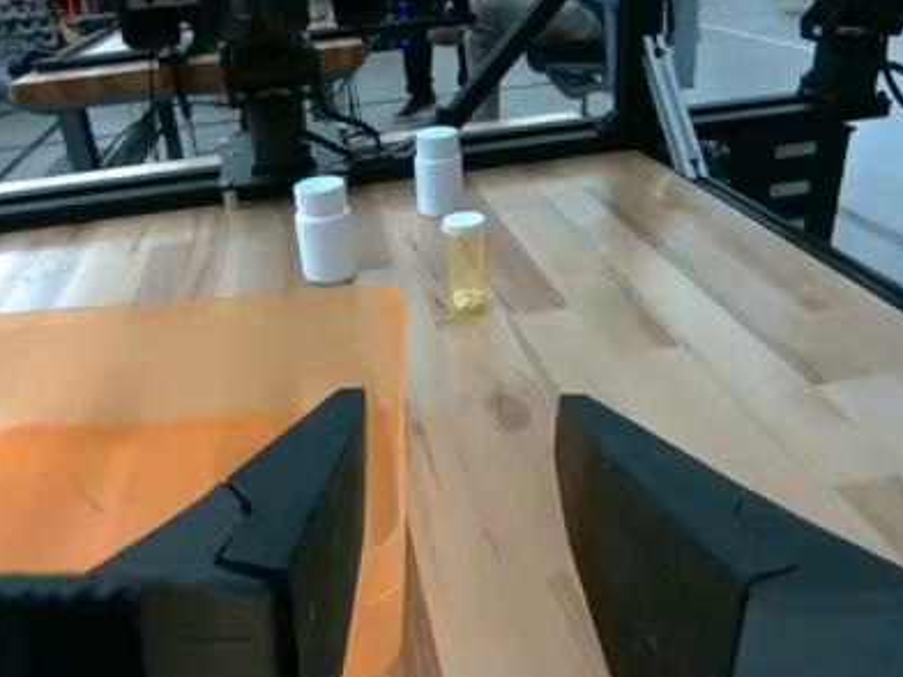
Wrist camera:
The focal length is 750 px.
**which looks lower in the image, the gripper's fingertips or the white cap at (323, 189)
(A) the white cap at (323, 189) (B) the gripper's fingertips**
B

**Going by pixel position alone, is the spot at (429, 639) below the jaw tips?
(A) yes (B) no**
A

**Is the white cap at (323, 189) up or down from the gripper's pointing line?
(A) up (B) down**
B

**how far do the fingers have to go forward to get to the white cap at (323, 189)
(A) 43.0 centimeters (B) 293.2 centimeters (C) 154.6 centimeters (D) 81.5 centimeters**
A

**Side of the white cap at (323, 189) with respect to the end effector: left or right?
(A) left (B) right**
A

